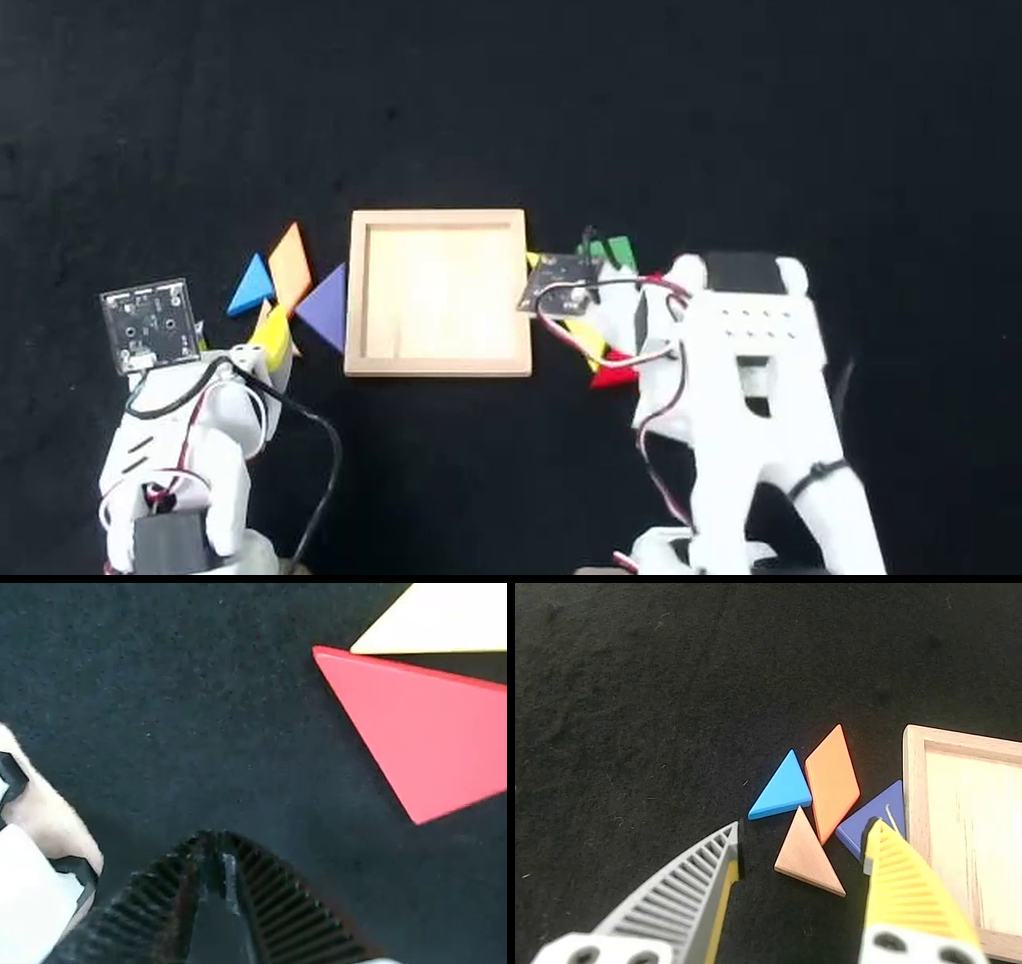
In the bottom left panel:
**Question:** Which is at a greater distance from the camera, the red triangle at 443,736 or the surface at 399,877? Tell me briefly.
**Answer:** My answer is the surface at 399,877.

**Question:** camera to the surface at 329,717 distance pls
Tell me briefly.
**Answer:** 6.0 inches, roughly.

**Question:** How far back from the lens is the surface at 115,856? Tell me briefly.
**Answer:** 7.5 inches.

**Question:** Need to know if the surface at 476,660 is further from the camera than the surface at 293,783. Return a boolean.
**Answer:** false

